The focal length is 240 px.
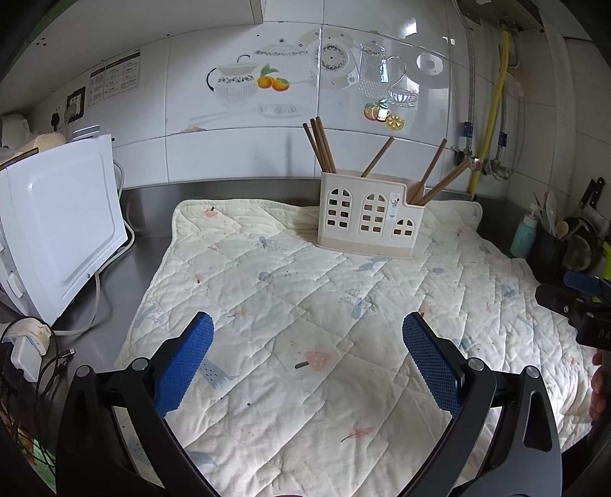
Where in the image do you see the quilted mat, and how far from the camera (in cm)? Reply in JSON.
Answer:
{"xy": [306, 314], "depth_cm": 28.9}

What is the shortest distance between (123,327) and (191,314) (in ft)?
0.386

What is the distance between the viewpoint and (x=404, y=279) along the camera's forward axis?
0.366 m

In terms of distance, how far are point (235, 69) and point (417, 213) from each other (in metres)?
0.456

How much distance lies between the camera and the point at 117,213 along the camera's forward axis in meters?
0.370

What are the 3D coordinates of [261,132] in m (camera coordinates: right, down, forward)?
(-0.094, -0.234, 0.433)

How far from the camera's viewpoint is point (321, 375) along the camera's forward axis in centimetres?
20.9

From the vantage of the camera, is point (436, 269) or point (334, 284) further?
point (436, 269)

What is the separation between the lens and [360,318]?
0.285 metres

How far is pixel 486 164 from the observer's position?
0.496m

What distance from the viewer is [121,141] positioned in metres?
0.377

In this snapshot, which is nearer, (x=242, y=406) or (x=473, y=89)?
(x=242, y=406)

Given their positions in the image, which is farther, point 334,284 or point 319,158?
point 319,158

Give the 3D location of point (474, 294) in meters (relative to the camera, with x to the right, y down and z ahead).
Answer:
(0.283, 0.080, 0.323)

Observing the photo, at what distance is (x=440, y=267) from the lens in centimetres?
40.1

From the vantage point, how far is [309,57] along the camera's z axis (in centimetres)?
36.4

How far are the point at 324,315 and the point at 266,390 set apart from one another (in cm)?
12.4

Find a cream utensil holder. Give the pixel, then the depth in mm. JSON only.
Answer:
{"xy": [369, 214], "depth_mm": 400}

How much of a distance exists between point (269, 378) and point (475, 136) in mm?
704

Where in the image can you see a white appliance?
(57, 226)
